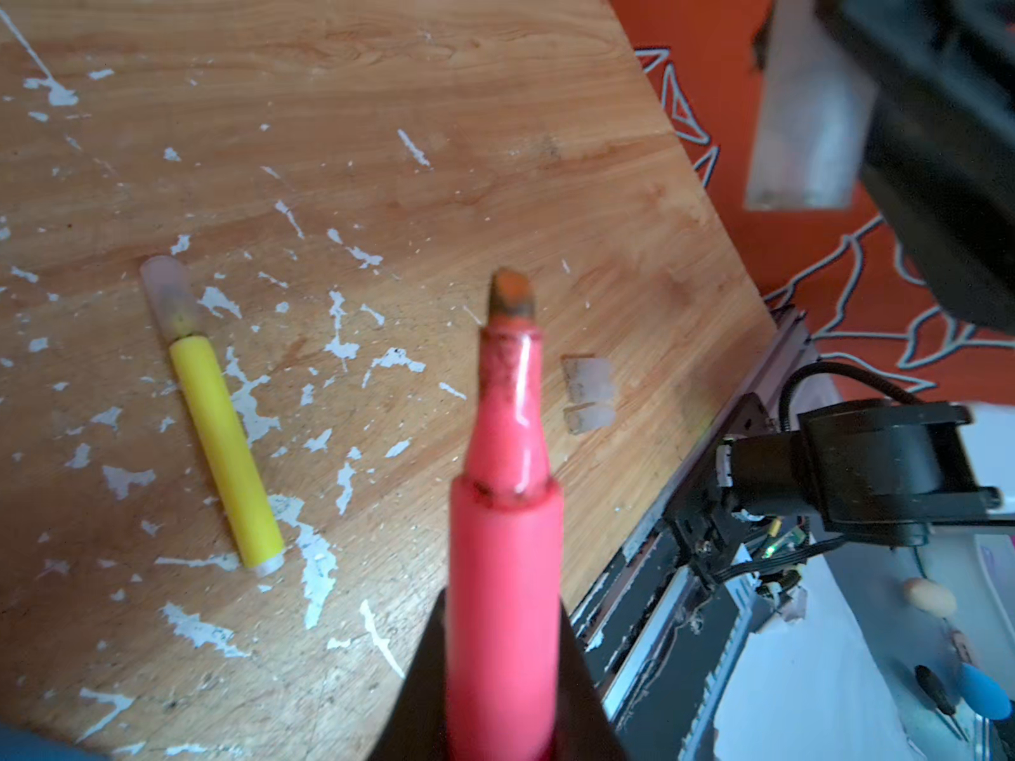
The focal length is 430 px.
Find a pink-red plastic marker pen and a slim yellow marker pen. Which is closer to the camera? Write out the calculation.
Pink-red plastic marker pen: pixel (505, 513), depth ≈ 5.0 cm
Slim yellow marker pen: pixel (167, 283), depth ≈ 18.3 cm
Depths: 5.0 < 18.3
Closer: pink-red plastic marker pen
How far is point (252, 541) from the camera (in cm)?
17.4
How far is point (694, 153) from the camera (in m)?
0.584
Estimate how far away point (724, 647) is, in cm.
32.6
